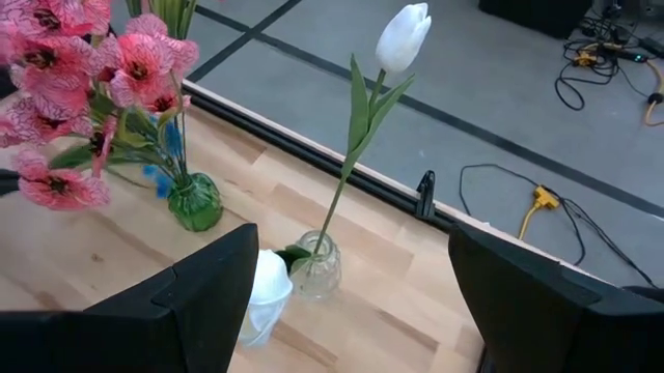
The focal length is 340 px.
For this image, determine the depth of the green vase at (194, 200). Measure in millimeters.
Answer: 436 millimeters
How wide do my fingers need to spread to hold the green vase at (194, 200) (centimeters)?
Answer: 6.5 centimeters
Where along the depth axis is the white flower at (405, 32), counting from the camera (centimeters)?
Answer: 21.4 centimeters
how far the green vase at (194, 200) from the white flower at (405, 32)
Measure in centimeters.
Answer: 33.7 centimeters
